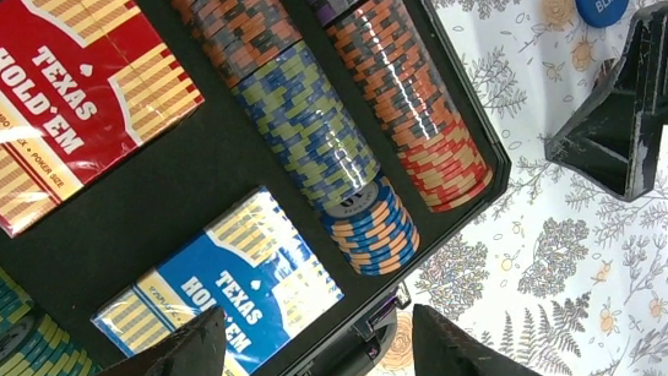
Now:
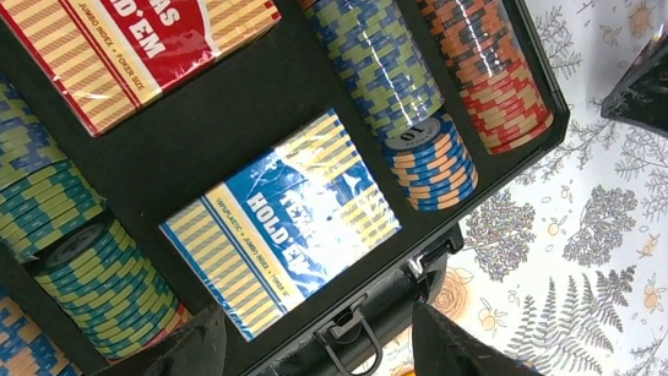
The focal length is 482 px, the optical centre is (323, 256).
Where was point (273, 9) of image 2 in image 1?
[196, 92]
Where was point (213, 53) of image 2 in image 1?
[135, 142]
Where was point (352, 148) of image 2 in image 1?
[288, 223]
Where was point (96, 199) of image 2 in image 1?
[22, 298]
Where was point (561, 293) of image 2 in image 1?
[518, 325]
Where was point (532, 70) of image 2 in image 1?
[469, 127]
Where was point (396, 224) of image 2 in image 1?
[338, 293]
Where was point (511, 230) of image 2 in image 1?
[465, 270]
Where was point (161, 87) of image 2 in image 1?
[82, 182]
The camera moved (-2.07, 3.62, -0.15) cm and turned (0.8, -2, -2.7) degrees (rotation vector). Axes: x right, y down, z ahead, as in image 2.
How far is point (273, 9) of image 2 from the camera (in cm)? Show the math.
In image 1: (196, 92)
Lens distortion: small
Corrected for the turn = (196, 92) rotated by (-0.8, 2, 2.7) degrees = (222, 95)
Disparity in y = 95 - 9 = 86 px
Pixels from centre = 95 - 256 = -161 px
Depth = (focal length * move down - pixels from centre * move ahead) / disparity = (482 * 3.62 - (-161) * (-0.15)) / 86 = (1744.84 - 24.15) / 86 = 1720.69 / 86 = 20.0 cm
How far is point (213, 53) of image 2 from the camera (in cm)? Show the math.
In image 1: (135, 142)
Lens distortion: small
Corrected for the turn = (135, 142) rotated by (-0.8, 2, 2.7) degrees = (160, 142)
Disparity in y = 142 - 53 = 89 px
Pixels from centre = 142 - 256 = -114 px
Depth = (focal length * move down - pixels from centre * move ahead) / disparity = (482 * 3.62 - (-114) * (-0.15)) / 89 = (1744.84 - 17.1) / 89 = 1727.74 / 89 = 19.4 cm
